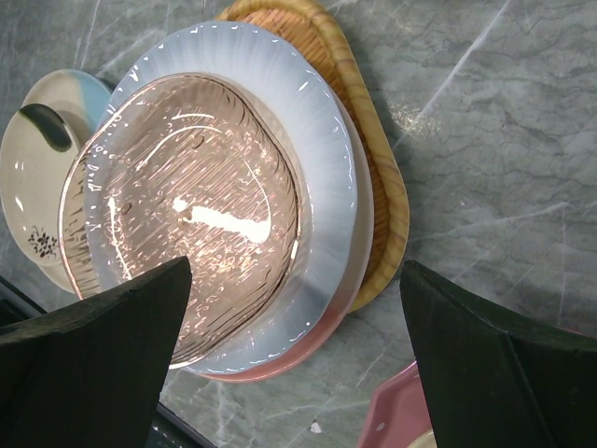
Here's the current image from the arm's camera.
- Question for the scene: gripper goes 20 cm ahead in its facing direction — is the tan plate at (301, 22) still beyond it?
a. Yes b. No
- b. No
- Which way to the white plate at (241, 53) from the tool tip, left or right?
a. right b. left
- b. left
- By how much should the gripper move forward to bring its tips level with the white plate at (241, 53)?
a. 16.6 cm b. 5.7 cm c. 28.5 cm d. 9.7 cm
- d. 9.7 cm
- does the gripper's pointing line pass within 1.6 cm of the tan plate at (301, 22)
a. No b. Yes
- a. No
